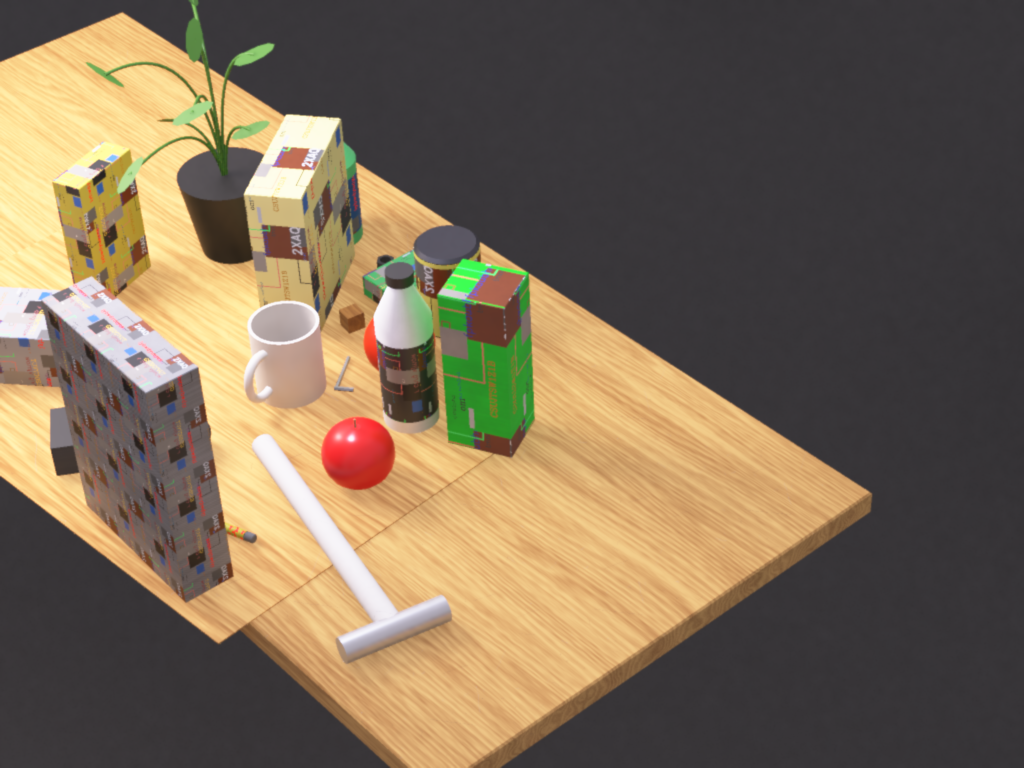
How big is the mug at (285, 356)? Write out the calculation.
Actual size ≈ 11.7 cm
Opposite edges: (285, 301), (285, 408)
Size in pixels = 408 - 301 = 107 px
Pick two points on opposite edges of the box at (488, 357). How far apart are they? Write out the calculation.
Actual size ≈ 9.4 cm
Opposite edges: (442, 360), (531, 356)
Size in pixels = √((531 - 442)² + (360 - 356)²) = 89 px
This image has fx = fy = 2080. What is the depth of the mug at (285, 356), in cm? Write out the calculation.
Depth = focal length · actual size / size in pixels = 2080 · 11.7 / 107 = 227.4 cm
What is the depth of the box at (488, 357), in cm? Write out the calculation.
Depth = focal length · actual size / size in pixels = 2080 · 9.4 / 89 = 219.7 cm
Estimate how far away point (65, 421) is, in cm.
219.3
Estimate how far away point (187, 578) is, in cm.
201.2
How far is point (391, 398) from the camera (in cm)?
219.2
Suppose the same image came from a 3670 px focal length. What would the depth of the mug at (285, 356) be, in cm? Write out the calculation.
Depth = focal length · actual size / size in pixels = 3670 · 11.7 / 107 = 401.3 cm
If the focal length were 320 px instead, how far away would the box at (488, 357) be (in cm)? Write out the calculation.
Depth = focal length · actual size / size in pixels = 320 · 9.4 / 89 = 33.8 cm
